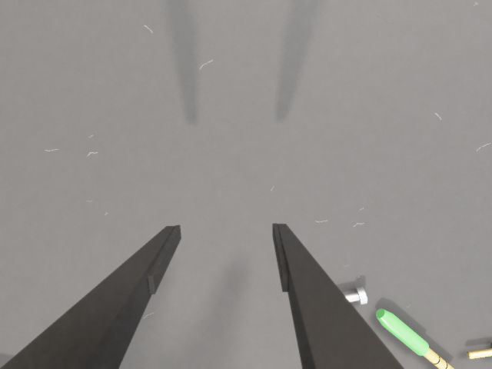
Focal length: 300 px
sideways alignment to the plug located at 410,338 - Right: 10.7 centimetres
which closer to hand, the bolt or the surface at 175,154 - The surface at 175,154
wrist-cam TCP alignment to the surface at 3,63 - Left: 11.1 centimetres, up: 7.0 centimetres
